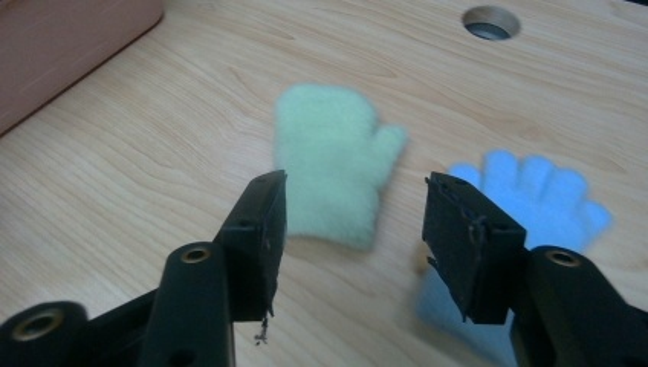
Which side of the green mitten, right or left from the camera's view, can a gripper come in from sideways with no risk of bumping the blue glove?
Left.
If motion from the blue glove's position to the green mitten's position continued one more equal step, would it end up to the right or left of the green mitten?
Left.
